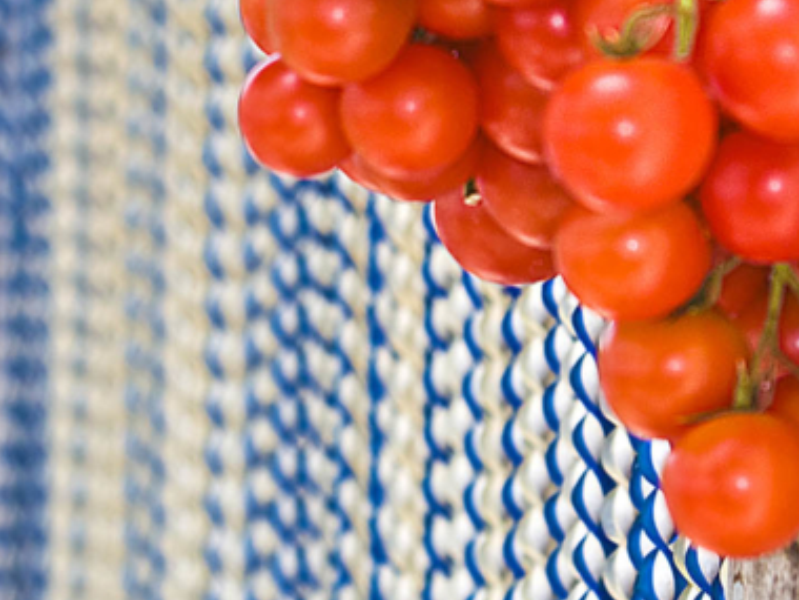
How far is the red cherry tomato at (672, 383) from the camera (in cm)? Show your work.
Opposite edges: (598, 358), (744, 358)
True size ~ 2.5 cm
Size in pixels = 744 - 598 = 146 px
Focal length ~ 4830 px
Depth = focal length * true size / size in pixels = 4830 * 2.5 / 146 = 82.7 cm
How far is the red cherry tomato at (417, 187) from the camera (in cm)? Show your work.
Opposite edges: (341, 172), (476, 158)
True size ~ 2.4 cm
Size in pixels = sqrt((476 - 341)**2 + (172 - 158)**2) = 136 px
Depth = focal length * true size / size in pixels = 4830 * 2.4 / 136 = 85.2 cm
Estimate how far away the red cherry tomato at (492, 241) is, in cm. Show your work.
Opposite edges: (436, 198), (541, 282)
True size ~ 2.4 cm
Size in pixels = sqrt((541 - 436)**2 + (282 - 198)**2) = 134 px
Depth = focal length * true size / size in pixels = 4830 * 2.4 / 134 = 86.5 cm
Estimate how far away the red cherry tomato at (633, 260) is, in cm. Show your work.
Opposite edges: (554, 257), (712, 257)
True size ~ 2.7 cm
Size in pixels = 712 - 554 = 158 px
Depth = focal length * true size / size in pixels = 4830 * 2.7 / 158 = 82.5 cm
